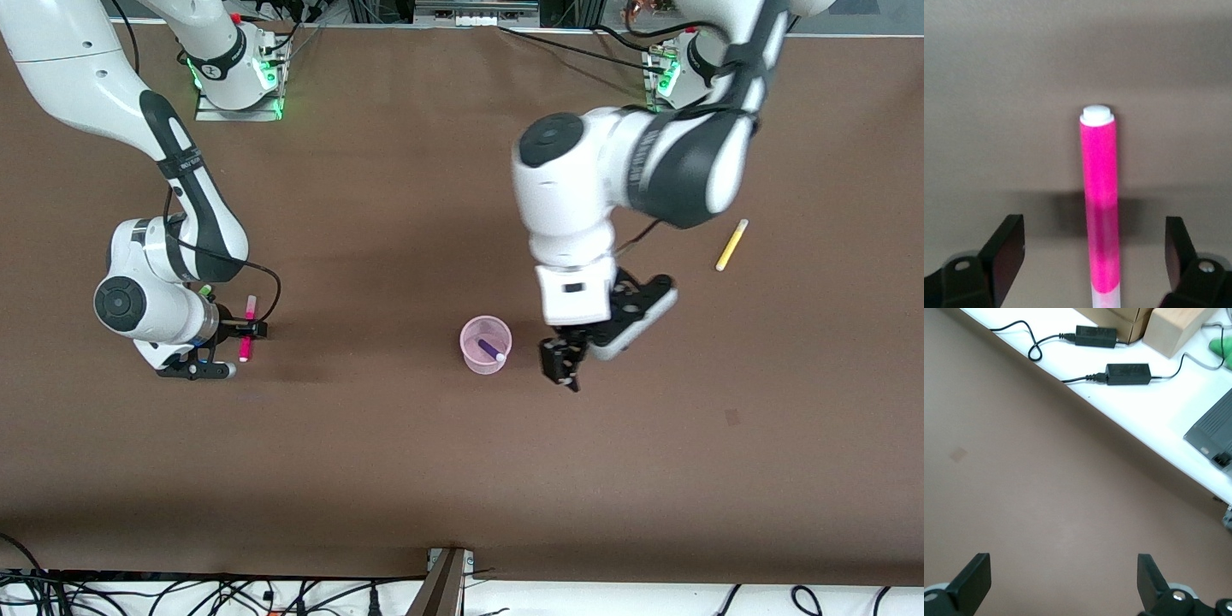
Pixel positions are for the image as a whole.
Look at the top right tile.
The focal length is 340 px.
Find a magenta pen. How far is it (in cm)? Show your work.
Pixel: (1101, 204)
Edges: (1086, 212), (1117, 210)
Span in the image = sqrt((1117 - 1086)^2 + (212 - 210)^2) = 31 px
Physical span: about 1.5 cm
Distance from the camera = focal length * physical span / span in the image = 340 * 1.5 / 31 = 16.5 cm
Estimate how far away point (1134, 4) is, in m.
0.14
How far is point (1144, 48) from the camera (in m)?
0.15
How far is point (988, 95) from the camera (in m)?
0.16
